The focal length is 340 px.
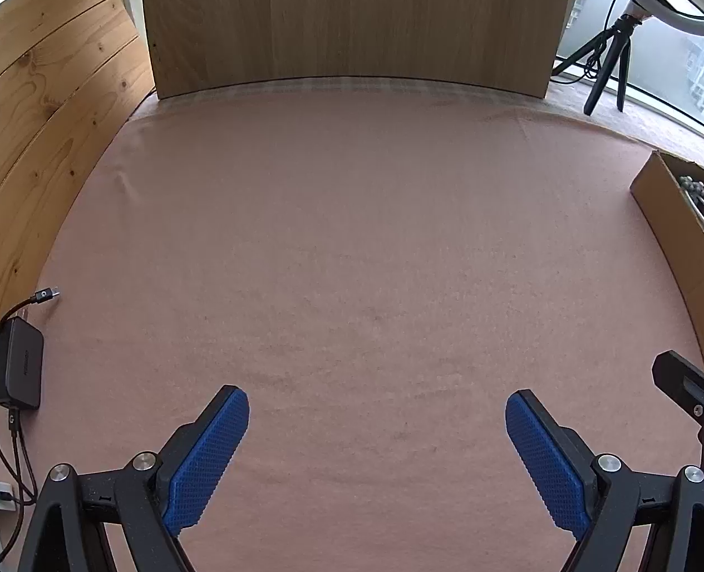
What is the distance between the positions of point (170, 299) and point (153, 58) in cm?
36.2

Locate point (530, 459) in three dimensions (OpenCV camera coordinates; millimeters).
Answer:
(51, 51, 81)

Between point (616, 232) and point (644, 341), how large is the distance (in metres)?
0.117

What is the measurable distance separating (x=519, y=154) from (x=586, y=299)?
17.1 centimetres

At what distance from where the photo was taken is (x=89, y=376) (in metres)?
0.191

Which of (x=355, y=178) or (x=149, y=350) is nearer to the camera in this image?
(x=149, y=350)

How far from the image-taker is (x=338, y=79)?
0.378m

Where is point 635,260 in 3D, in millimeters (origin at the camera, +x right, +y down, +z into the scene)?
(269, -26, 244)

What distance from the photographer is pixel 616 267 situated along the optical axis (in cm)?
23.9

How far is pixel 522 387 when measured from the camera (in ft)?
0.628

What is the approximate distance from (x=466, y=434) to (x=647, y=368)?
0.559 ft

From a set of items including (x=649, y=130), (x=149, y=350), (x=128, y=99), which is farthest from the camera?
(x=649, y=130)

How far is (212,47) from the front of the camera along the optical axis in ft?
1.099

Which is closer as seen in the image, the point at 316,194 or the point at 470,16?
the point at 316,194

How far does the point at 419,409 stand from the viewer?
0.187 metres

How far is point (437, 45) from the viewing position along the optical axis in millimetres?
347

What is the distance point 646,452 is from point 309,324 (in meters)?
0.267

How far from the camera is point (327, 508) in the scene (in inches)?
6.27

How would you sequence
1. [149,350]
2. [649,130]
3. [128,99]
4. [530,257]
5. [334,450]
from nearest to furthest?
[334,450] < [149,350] < [530,257] < [128,99] < [649,130]

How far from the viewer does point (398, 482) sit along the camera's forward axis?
0.545 ft

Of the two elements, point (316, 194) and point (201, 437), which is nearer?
point (201, 437)

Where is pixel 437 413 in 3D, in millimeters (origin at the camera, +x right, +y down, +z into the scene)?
(49, 75, 186)

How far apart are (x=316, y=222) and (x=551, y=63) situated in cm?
41.3
